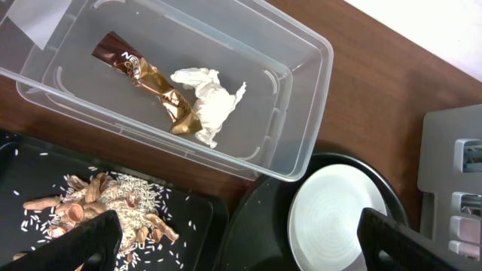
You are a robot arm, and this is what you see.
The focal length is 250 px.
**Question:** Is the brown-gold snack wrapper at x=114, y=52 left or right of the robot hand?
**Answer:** left

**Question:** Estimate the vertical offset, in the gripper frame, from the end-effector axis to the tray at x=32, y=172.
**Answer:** 8.0 centimetres down

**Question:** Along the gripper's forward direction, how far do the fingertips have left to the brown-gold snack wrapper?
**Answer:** 21.8 centimetres

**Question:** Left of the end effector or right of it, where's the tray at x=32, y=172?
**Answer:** left

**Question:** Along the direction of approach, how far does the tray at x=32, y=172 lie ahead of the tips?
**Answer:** 15.0 centimetres

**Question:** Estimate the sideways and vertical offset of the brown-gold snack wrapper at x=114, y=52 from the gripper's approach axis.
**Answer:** 14.4 centimetres to the left and 3.6 centimetres up

